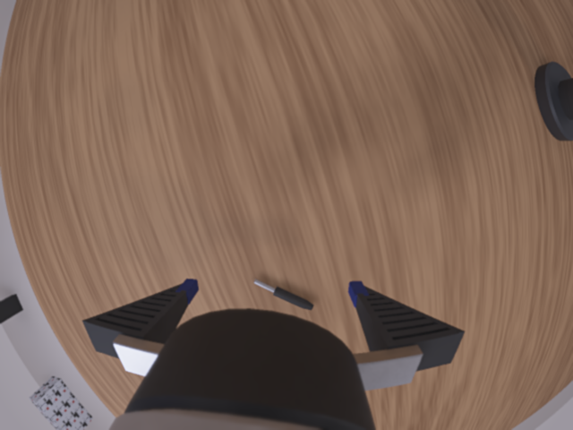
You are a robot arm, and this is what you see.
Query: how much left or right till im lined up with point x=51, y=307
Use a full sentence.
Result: In the left-right direction, point x=51, y=307 is displaced from the claw by 345 mm to the left.
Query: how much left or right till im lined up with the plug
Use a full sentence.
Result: In the left-right direction, the plug is displaced from the claw by 7 mm to the right.
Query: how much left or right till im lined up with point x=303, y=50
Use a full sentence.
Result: In the left-right direction, point x=303, y=50 is displaced from the claw by 20 mm to the right.
